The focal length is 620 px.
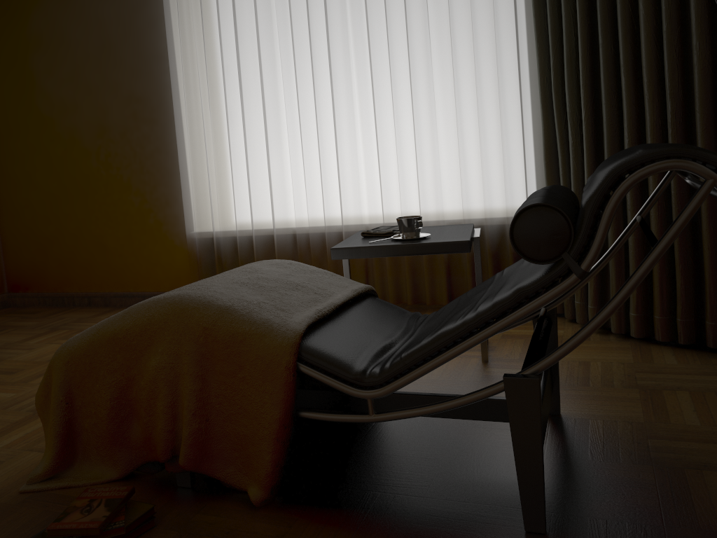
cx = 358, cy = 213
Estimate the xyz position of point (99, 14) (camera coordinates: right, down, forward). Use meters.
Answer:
(-1.66, -1.27, 3.95)

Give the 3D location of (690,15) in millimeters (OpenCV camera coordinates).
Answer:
(1213, -722, 2262)

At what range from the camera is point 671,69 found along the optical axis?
2263 millimetres

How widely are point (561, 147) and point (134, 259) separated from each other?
278 cm

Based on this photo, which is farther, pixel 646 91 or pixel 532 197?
pixel 646 91

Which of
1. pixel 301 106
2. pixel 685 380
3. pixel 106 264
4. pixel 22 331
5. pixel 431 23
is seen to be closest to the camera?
pixel 685 380

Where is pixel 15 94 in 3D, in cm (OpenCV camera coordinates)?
(-237, -82, 428)

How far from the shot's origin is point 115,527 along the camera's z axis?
4.48ft

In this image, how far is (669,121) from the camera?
7.52ft

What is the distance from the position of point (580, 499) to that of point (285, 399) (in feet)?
2.36

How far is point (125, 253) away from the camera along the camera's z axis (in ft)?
13.4

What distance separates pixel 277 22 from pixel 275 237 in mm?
1201

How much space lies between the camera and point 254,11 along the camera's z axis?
11.4 feet

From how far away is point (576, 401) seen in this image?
1969 mm

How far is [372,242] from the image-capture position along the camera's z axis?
228 cm

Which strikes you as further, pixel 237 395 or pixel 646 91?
pixel 646 91

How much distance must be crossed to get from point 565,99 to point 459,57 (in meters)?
0.60

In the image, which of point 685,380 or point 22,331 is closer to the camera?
point 685,380

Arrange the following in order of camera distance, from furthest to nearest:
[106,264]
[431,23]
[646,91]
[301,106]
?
[106,264] > [301,106] > [431,23] > [646,91]

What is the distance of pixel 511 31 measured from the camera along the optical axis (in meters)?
3.01

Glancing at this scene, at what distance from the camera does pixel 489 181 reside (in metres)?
3.10

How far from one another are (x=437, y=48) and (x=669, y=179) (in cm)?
171

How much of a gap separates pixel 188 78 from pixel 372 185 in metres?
1.31
